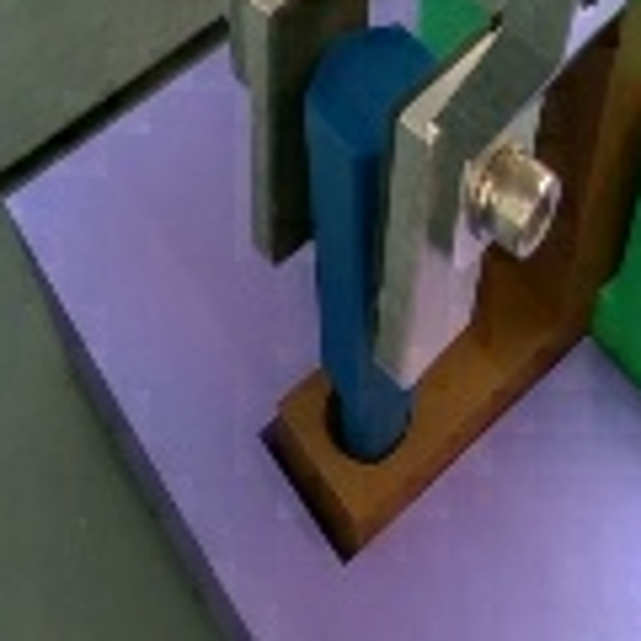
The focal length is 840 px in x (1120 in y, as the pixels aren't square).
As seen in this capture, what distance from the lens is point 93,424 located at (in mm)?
270

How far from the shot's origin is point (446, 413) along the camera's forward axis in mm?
187

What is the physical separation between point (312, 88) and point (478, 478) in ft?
0.274

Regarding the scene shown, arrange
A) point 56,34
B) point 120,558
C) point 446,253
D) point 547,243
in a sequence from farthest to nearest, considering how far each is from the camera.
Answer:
point 56,34
point 120,558
point 547,243
point 446,253

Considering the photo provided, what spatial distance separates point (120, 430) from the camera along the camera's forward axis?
0.767 ft

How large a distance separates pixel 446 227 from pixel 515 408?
86 millimetres

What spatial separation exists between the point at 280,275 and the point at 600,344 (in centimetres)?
8.2

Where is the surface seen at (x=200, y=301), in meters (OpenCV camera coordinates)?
(-0.031, -0.003, 0.220)

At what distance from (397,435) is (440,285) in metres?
0.053

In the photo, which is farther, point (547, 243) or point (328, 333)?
point (547, 243)

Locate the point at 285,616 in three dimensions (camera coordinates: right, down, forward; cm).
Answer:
(-0.7, 4.8, 17.5)

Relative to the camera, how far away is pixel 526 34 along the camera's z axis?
0.103m

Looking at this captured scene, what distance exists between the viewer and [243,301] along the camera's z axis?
0.719ft

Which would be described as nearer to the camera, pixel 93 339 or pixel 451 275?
pixel 451 275

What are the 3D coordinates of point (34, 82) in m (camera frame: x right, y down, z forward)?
(-0.110, -0.068, 0.329)

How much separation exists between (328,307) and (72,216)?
10.9cm

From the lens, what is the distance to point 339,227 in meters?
0.142

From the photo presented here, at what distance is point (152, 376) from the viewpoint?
0.210m

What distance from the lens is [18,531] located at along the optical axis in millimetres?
253

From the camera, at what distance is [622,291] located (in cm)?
19.1

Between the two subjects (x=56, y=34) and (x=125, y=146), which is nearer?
(x=125, y=146)

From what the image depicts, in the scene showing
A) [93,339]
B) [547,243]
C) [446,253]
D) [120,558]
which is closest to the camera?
[446,253]

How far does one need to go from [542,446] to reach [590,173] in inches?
1.93
